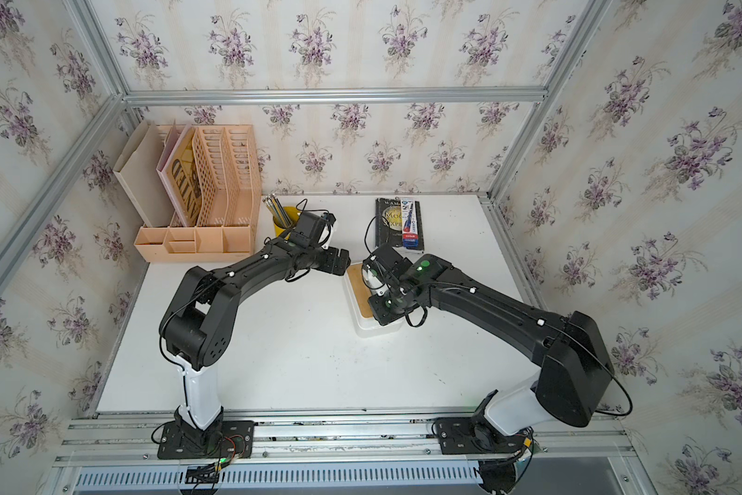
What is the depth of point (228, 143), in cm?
108.2
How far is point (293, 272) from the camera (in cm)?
69.9
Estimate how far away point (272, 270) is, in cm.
63.0
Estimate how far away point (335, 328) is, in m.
0.913
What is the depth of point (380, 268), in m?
0.667
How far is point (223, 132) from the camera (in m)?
1.032
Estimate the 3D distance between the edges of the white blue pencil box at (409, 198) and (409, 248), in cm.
18.8
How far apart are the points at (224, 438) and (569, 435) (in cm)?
76.6
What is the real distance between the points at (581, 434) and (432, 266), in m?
0.583
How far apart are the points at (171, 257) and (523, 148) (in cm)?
115.3
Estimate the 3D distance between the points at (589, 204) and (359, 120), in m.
0.654
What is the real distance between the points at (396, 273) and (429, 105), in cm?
62.7
